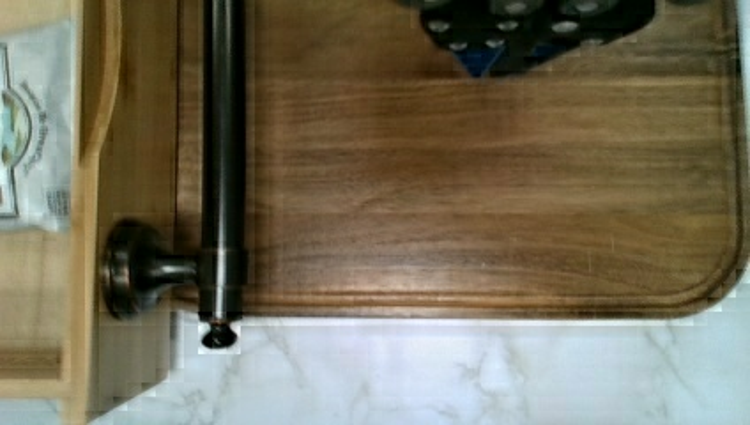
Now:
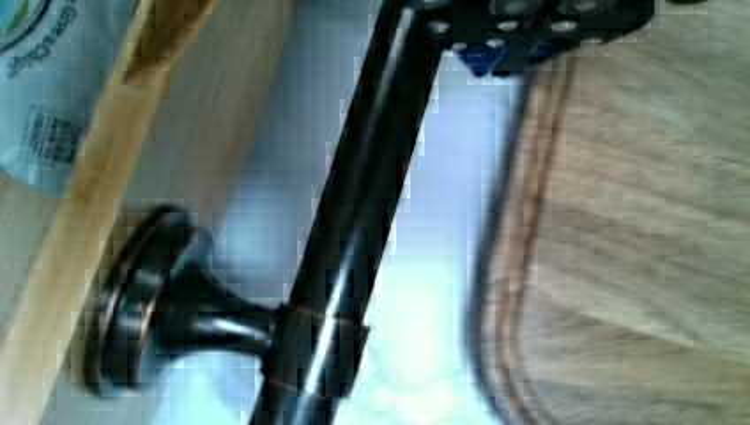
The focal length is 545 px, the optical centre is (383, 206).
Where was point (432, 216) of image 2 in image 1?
hidden
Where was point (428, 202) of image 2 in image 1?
hidden
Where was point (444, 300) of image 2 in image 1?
hidden
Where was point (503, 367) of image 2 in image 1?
hidden
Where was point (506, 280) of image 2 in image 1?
hidden
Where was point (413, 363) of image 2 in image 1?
hidden
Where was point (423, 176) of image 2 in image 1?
hidden
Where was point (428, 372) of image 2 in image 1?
hidden
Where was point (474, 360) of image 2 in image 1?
hidden
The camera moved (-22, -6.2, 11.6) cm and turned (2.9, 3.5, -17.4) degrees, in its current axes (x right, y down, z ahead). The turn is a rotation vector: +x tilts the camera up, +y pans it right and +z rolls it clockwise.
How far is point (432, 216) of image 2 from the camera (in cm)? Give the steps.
In image 1: hidden, so can't triangulate
Depth ≈ 23.5 cm
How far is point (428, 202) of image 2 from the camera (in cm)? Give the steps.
In image 1: hidden, so can't triangulate
Depth ≈ 23.6 cm
